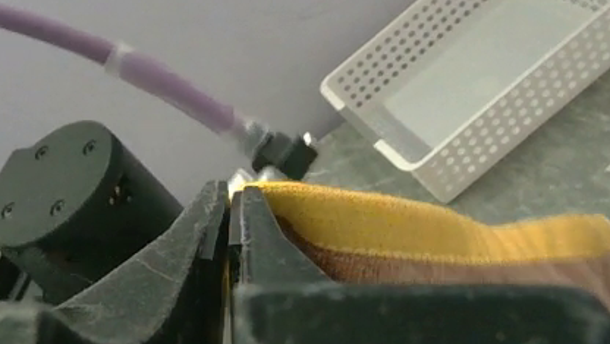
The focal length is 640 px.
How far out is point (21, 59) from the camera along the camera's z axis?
0.680m

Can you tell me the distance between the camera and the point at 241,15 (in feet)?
2.411

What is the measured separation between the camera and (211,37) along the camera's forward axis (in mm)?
740

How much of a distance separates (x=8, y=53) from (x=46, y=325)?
723mm

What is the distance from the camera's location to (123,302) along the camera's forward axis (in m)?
0.077

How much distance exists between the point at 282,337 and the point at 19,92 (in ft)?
2.467

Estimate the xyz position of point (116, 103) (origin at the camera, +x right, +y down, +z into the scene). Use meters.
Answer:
(-0.229, -0.083, 0.751)

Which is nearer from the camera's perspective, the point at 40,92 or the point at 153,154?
the point at 40,92

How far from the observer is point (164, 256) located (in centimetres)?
9.5

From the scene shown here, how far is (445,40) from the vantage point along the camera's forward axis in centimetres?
81.4

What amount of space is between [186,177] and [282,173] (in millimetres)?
683

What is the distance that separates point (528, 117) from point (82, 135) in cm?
52.8

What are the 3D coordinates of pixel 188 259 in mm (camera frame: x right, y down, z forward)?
(-17, 13, 94)

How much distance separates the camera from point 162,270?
9.0 cm

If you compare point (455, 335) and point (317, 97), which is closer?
point (455, 335)

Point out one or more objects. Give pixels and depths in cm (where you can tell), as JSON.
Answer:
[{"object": "basket", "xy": [490, 62], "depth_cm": 76.6}, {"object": "towel", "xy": [446, 237]}]

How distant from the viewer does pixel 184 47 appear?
2.411 feet

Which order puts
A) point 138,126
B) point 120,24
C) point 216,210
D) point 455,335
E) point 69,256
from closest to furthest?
point 455,335
point 216,210
point 69,256
point 120,24
point 138,126
